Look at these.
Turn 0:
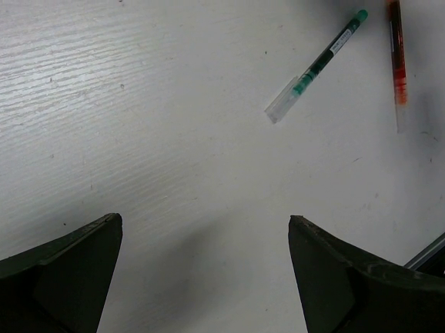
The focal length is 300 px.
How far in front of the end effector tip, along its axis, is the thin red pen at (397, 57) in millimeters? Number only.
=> 217
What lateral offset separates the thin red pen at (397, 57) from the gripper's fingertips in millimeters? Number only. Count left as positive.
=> -192
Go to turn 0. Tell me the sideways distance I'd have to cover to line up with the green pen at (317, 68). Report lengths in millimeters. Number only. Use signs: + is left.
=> -93
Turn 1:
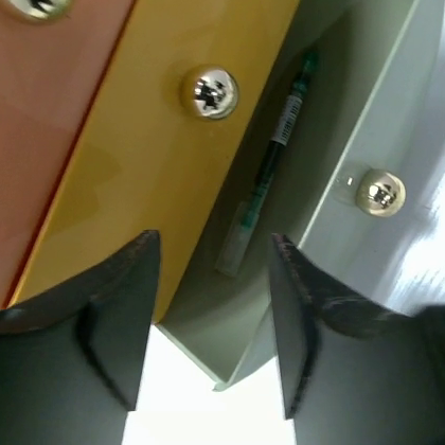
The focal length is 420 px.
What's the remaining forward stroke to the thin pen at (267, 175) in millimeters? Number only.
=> 81
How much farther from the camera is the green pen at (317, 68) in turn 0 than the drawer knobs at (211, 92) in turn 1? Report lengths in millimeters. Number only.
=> 103
